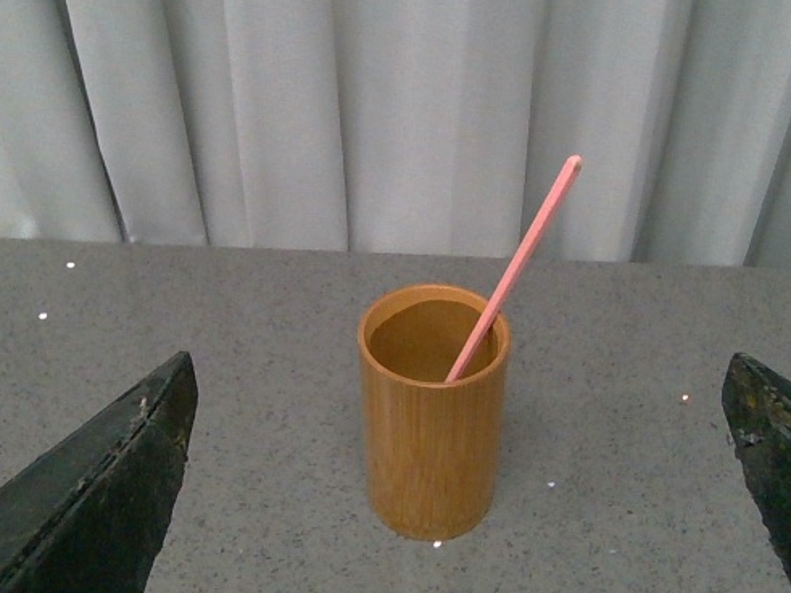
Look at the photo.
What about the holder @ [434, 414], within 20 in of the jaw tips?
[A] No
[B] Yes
B
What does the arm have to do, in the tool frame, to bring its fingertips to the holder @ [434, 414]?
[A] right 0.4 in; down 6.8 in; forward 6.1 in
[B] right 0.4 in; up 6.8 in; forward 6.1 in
A
